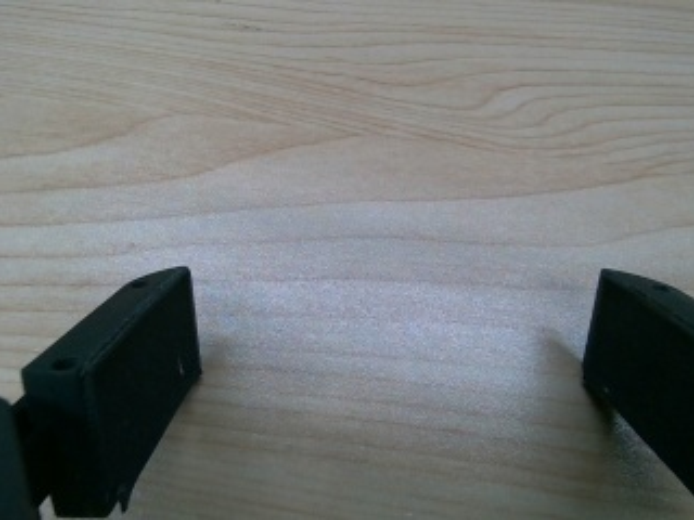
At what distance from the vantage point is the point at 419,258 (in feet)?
0.37

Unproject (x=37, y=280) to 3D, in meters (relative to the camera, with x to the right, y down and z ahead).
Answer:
(-0.073, 0.005, 0.111)

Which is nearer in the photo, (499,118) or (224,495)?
(224,495)

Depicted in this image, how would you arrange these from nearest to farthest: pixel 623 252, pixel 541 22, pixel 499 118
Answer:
pixel 623 252, pixel 499 118, pixel 541 22

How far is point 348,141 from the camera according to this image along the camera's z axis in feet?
0.43

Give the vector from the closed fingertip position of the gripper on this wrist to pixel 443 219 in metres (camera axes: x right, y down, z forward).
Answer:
(0.015, -0.017, 0.006)

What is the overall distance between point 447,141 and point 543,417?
75 millimetres

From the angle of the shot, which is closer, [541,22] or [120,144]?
[120,144]

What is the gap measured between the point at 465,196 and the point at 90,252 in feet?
0.31

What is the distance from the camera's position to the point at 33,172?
12.6 cm

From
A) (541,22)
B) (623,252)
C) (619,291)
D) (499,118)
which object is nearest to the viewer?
(619,291)

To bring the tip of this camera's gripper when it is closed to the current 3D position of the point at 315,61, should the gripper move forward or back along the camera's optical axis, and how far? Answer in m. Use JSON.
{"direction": "forward", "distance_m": 0.034}

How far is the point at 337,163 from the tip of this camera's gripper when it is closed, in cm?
3.8

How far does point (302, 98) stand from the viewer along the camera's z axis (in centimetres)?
13.9

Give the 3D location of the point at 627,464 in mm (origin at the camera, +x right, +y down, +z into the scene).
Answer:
(55, 40, 92)

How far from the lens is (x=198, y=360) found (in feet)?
0.32

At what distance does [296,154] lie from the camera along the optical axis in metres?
0.13

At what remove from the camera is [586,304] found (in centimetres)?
10.8

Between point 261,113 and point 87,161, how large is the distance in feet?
0.16

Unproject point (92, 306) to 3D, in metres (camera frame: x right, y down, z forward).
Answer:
(-0.058, 0.011, 0.107)

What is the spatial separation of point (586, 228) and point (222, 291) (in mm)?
91

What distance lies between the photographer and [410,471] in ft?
0.30

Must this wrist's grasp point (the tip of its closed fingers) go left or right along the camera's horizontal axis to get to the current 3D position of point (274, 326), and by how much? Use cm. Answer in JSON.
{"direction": "left", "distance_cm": 2.6}

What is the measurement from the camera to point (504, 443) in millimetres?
94

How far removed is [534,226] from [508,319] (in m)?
0.03

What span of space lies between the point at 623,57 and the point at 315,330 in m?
0.13
